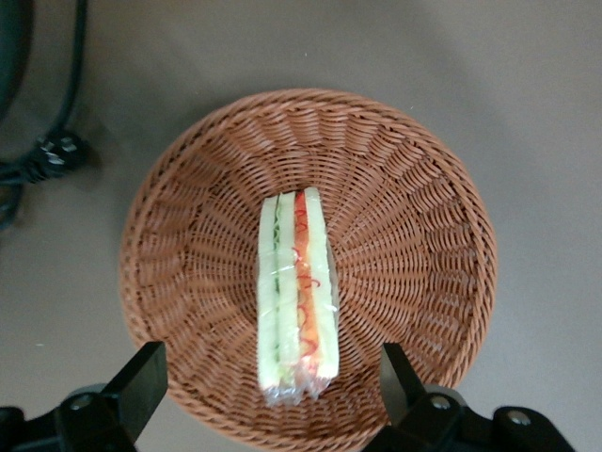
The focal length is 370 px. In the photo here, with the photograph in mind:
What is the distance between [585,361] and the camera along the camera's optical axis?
0.356 metres

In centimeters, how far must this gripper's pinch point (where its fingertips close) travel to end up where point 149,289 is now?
17.2

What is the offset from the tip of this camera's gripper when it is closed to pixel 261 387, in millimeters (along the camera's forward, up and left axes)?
(50, -39, 12)

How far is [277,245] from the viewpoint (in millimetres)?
264

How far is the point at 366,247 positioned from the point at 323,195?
0.059m

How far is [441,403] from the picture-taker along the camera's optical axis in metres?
0.102

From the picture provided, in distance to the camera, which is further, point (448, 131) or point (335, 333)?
point (448, 131)

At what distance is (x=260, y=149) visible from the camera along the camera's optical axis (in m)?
0.306

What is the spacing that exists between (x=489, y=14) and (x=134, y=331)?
0.397 m

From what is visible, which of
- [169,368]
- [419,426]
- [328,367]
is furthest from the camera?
[169,368]

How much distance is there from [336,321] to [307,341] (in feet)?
0.084

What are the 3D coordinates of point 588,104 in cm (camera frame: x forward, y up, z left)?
(32.3, 11.2, -25.3)

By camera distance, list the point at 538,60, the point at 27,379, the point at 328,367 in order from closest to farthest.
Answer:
1. the point at 328,367
2. the point at 538,60
3. the point at 27,379

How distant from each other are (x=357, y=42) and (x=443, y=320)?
0.249 meters

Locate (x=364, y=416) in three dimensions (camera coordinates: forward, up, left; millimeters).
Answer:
(307, -157, -52)

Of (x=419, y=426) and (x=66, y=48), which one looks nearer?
(x=419, y=426)

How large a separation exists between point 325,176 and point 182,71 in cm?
15.4

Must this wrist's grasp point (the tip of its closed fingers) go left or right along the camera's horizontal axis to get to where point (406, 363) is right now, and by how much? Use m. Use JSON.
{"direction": "right", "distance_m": 0.048}

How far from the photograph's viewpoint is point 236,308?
0.326 metres

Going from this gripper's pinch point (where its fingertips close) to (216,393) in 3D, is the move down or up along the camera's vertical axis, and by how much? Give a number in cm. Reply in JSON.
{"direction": "down", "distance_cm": 8.6}

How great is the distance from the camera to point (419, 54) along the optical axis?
31.5 centimetres

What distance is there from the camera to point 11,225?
12.90 inches

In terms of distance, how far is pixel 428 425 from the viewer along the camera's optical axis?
0.308 ft

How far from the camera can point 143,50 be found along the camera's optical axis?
31.0 cm

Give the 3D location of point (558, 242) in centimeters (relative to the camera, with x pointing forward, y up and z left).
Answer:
(33.9, -1.1, -23.9)

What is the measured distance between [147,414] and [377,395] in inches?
9.32
